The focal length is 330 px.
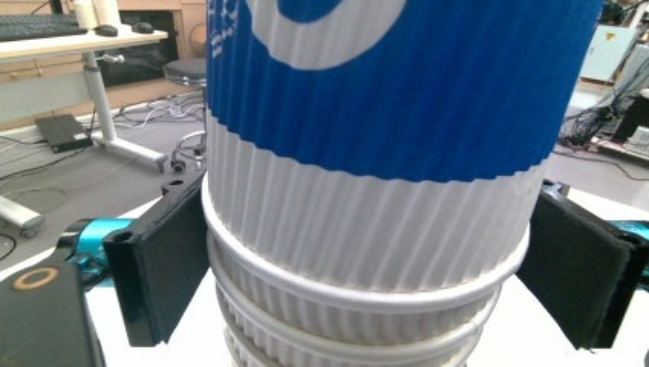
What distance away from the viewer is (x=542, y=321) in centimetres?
29.9

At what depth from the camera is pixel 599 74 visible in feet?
11.51

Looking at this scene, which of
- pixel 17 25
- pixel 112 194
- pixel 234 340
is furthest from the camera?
pixel 112 194

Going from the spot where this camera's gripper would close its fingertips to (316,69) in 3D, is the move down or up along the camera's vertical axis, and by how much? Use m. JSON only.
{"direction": "up", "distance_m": 0.020}

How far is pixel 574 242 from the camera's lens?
75 millimetres

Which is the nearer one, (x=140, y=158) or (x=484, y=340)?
(x=484, y=340)

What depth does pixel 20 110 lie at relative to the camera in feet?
4.59

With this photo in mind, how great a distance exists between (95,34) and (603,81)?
446.8cm

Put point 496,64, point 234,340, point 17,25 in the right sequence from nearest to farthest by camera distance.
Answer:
point 496,64 → point 234,340 → point 17,25

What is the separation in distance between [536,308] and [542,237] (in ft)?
0.95

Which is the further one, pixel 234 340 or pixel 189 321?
pixel 189 321

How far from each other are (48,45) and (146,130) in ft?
3.30

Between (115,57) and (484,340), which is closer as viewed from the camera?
(484,340)

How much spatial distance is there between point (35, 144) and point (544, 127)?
7.704 feet

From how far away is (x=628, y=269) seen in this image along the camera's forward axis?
66 mm

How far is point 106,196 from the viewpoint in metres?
1.44

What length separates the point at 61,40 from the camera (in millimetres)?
1126

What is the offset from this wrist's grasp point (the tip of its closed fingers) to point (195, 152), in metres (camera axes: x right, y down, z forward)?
(-0.733, -0.183, 1.740)

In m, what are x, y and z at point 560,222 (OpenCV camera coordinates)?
(0.056, 0.009, 0.078)

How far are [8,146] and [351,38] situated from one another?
238.6 centimetres

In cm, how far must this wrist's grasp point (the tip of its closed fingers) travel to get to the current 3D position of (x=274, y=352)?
6.0

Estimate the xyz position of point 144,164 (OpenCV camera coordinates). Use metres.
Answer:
(-0.921, -0.098, 1.693)

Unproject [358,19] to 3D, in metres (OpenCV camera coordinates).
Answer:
(0.004, -0.017, 0.035)

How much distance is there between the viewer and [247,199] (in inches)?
1.90

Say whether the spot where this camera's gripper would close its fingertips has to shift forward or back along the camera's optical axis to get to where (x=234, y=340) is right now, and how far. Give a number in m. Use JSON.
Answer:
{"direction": "back", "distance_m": 0.042}

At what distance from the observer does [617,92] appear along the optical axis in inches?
92.50

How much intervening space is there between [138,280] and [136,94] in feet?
9.01
